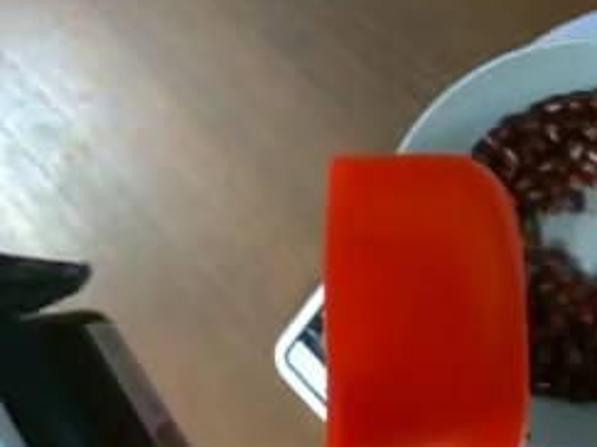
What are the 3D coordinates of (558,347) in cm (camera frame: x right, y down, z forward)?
(8.6, 4.1, 25.5)

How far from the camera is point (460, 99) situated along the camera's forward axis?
237 mm

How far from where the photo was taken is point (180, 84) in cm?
38.3

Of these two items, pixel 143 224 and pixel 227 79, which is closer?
pixel 227 79

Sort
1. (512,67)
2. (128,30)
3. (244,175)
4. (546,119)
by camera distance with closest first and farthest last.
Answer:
(512,67) < (546,119) < (244,175) < (128,30)

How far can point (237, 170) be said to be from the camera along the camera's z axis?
37.1cm

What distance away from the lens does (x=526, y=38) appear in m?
0.306

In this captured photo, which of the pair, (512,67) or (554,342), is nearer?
(512,67)

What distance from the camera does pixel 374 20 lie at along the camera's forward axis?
0.335 meters

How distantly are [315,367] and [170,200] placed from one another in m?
0.112

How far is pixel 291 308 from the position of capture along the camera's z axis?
361mm

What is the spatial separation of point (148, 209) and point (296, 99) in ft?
0.314

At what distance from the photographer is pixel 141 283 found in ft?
1.314

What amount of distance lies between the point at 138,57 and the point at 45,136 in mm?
71

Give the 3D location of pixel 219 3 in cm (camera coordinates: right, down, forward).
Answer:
(-3.4, -9.8, 37.0)

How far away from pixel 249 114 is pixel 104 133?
8.4 centimetres

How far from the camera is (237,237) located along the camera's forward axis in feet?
1.223
